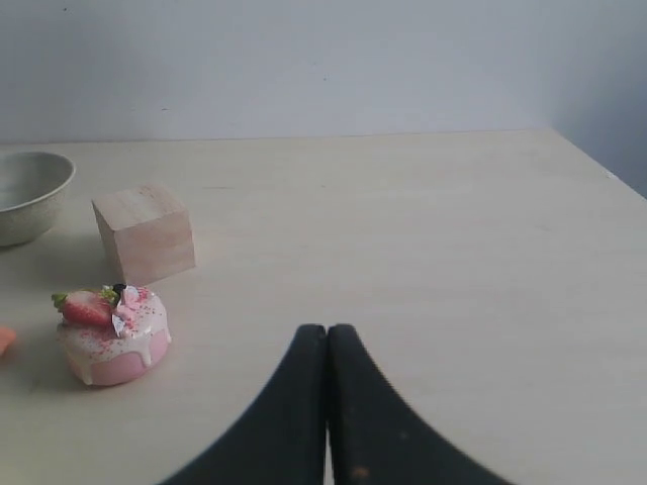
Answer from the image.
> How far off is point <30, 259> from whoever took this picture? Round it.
I'd say 44 cm.
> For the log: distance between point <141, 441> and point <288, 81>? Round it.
It comes to 47 cm.
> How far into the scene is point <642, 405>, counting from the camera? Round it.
Roughly 32 cm from the viewpoint.
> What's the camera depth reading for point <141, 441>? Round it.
It's 29 cm away.
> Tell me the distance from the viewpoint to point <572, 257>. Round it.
It's 46 cm away.
